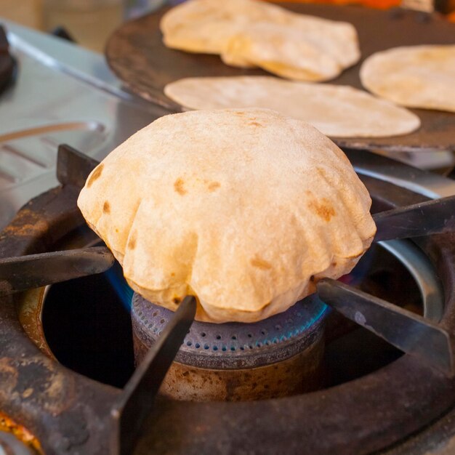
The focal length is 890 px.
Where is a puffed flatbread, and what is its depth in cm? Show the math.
Pixel: (228, 211)
Edges: (78, 203), (372, 220)
Apparent size = sqrt((372 - 78)**2 + (220 - 203)**2) = 294 px
Actual size ~ 13.7 cm
Depth = focal length * actual size / apparent size = 890 * 13.7 / 294 = 41.5 cm
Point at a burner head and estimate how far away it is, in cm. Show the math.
Pixel: (239, 353)
Edges: (134, 352), (322, 353)
Apparent size = sqrt((322 - 134)**2 + (353 - 352)**2) = 188 px
Actual size ~ 9.4 cm
Depth = focal length * actual size / apparent size = 890 * 9.4 / 188 = 44.5 cm
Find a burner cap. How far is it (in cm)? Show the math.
Pixel: (236, 334)
Edges: (137, 334), (319, 334)
Apparent size = 319 - 137 = 182 px
Actual size ~ 9.1 cm
Depth = focal length * actual size / apparent size = 890 * 9.1 / 182 = 44.5 cm
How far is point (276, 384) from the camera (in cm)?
45.4
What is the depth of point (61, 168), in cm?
53.2
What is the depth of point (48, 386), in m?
0.392
